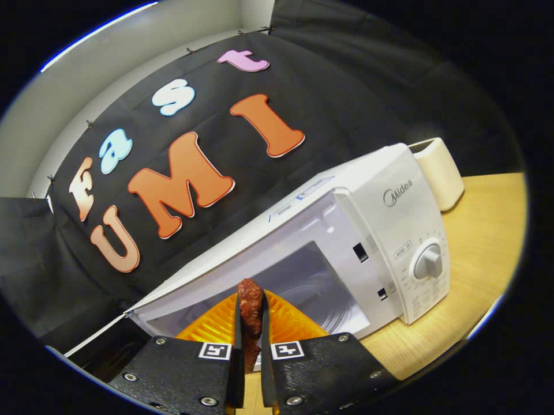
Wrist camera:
In this image, the surface at x=193, y=195 is behind the surface at x=382, y=307 by roughly 40.7 cm.
The scene depth at the surface at x=225, y=224 is 58.4 cm.
The surface at x=198, y=176 lies at roughly 56.3 cm from the camera.
